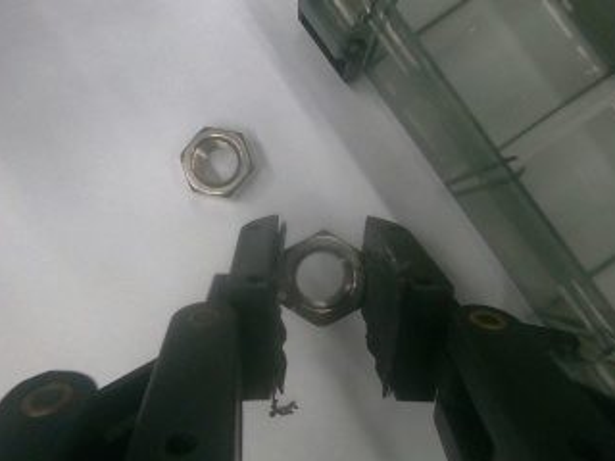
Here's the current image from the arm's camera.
Between the point at [264, 340] and the point at [598, 43], what's closest to the camera?
point at [264, 340]

Estimate the distance that separates the point at [56, 410] and the point at [118, 392]. Report lengths in cm. Roughly is fine.
1

Distance of the point at [56, 410] from the lens (cm)? Roughly is fine.
5

How much distance separates the camera from the point at [308, 181] (cm)? Roughly is fine.
14

How far is the point at [444, 219] located from the point at [598, 43] (cm)? Roughly is fine.
7

Tell me the distance from the camera to the point at [118, 392]. Report lengths in cm. Roughly is fine.
6

How far are the point at [308, 181] and the point at [91, 45] from each other (cm)? Roughly is fine.
9

Quick one: depth of the point at [444, 219] (cm)? Roughly is fine.
14

